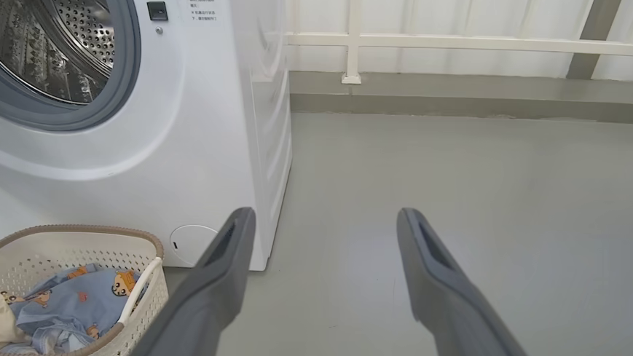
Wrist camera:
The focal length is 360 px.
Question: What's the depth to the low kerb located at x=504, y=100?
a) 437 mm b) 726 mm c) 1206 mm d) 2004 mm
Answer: c) 1206 mm

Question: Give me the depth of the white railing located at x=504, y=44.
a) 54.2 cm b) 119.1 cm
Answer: b) 119.1 cm

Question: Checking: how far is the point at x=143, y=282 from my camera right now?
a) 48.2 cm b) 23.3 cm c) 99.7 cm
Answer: a) 48.2 cm

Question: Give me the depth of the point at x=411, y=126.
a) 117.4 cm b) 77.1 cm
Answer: a) 117.4 cm

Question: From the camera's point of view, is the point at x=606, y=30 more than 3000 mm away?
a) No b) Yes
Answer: a) No

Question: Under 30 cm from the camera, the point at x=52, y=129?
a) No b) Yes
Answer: a) No

